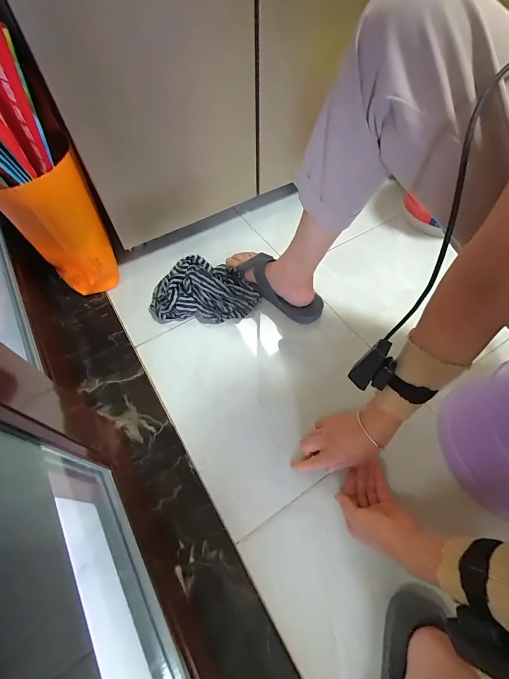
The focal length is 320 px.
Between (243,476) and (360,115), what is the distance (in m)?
0.518

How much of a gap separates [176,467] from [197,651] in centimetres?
22.2

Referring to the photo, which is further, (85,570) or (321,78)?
(321,78)

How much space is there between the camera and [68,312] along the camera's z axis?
662 millimetres

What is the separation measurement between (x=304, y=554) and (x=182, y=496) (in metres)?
0.196

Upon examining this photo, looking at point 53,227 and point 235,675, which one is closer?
point 235,675

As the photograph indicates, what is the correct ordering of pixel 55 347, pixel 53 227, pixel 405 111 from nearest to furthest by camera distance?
pixel 405 111 → pixel 53 227 → pixel 55 347

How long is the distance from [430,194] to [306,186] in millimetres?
183

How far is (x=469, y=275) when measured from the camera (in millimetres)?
301

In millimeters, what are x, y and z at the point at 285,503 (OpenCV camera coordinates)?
(48, 253, 487)

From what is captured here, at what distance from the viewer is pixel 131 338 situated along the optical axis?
0.636 m

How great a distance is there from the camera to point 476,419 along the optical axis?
18.49 inches

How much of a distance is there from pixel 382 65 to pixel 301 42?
385mm

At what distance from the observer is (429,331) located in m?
0.350

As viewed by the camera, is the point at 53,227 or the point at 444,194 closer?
the point at 444,194

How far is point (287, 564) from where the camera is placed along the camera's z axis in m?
0.448

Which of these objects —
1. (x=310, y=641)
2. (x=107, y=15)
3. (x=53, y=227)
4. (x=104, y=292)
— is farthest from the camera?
(x=104, y=292)

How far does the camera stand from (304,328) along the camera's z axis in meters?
0.655

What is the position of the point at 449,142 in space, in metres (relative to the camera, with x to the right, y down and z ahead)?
(0.196, -0.198, 0.317)

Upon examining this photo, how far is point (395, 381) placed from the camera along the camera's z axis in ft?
1.297

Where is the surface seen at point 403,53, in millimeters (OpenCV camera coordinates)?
(136, -260, 288)

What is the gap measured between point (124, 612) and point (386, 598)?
0.348 m

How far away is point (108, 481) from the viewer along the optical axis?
16.32 inches
